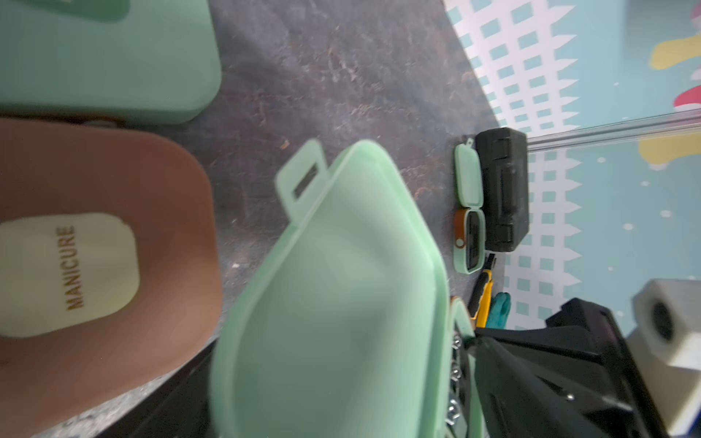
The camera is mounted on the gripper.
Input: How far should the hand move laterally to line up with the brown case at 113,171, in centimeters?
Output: Measured sideways from the fingers, the position of the brown case at 113,171 is 10.0 centimeters to the left.
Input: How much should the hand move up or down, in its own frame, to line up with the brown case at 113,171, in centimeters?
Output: The up/down move of the end effector in its own frame that lines it up with the brown case at 113,171 is 5.7 centimeters up.
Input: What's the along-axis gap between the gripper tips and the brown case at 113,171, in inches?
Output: Along the gripper's pointing direction, the brown case at 113,171 lies ahead of the fingertips by 1.4 inches.
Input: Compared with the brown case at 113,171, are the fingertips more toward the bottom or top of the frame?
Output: The fingertips are nearer the bottom of the frame than the brown case at 113,171.
